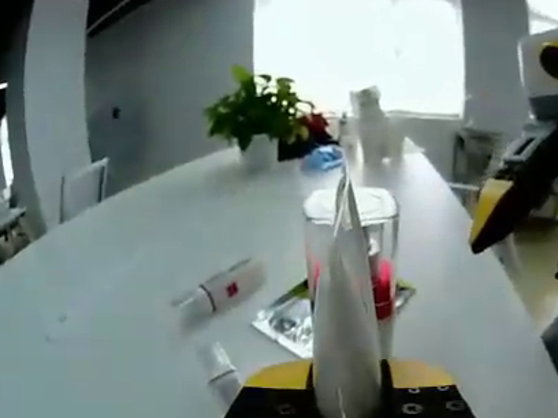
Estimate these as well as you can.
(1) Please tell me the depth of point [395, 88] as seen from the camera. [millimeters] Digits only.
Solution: 2040
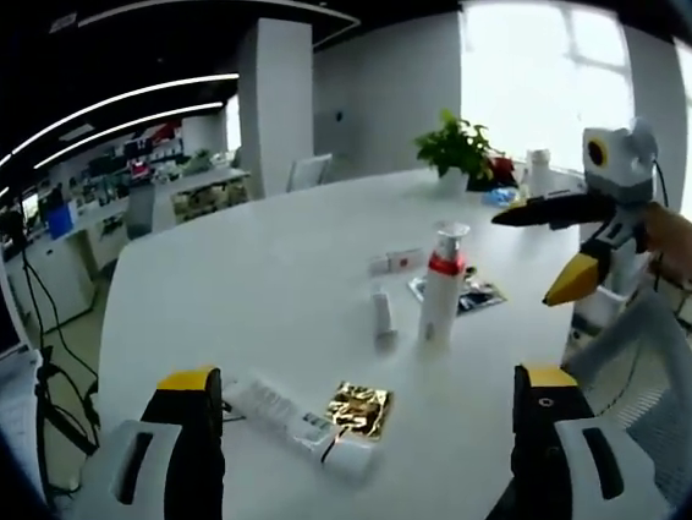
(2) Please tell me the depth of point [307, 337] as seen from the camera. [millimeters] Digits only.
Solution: 354
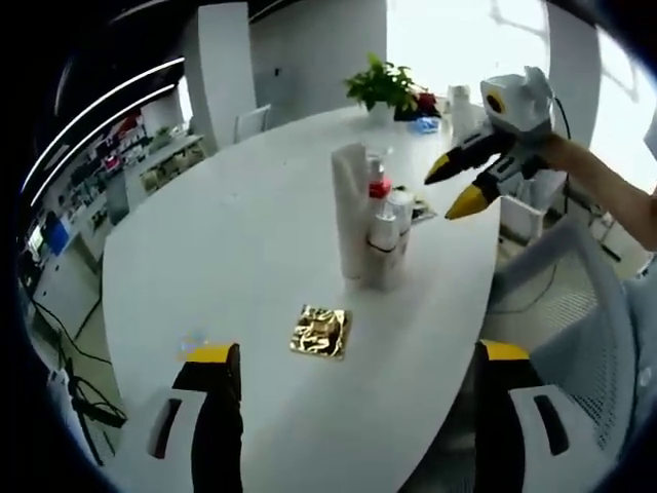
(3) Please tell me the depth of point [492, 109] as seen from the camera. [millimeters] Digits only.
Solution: 158
